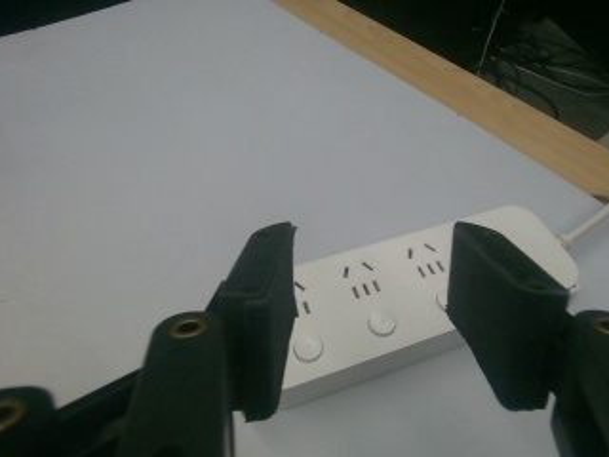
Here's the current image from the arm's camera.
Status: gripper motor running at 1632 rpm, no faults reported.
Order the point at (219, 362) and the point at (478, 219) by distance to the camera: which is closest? The point at (219, 362)
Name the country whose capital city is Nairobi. Kenya
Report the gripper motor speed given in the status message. 1632 rpm
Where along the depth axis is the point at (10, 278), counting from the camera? Approx. 27.6cm
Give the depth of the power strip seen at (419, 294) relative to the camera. Approx. 23.2cm
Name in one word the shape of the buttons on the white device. Round
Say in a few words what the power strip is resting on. A pale flat surface
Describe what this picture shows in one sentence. A dark two-fingered gripper is positioned over a white power strip lying on a pale surface with a wooden edge, with some dark cables in the background.
